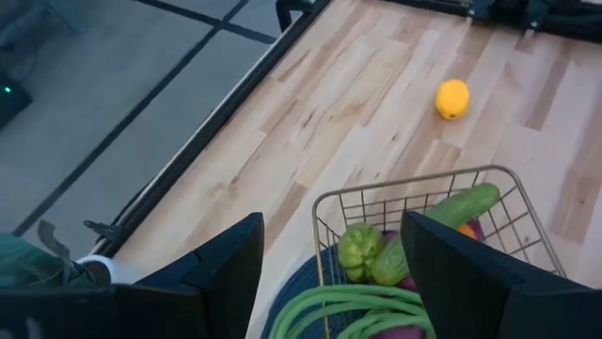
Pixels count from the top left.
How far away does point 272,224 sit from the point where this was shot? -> About 19 inches.
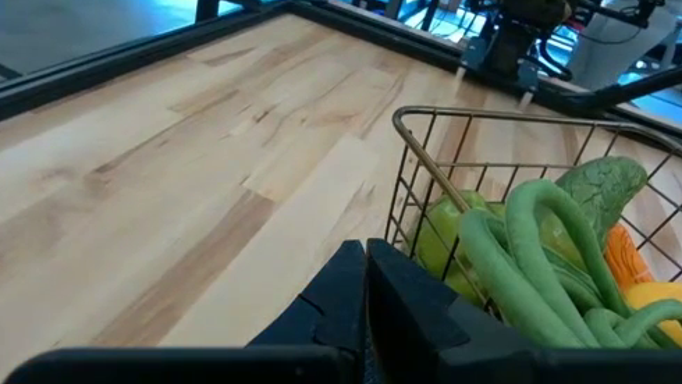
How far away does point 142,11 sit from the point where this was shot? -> About 112 inches.
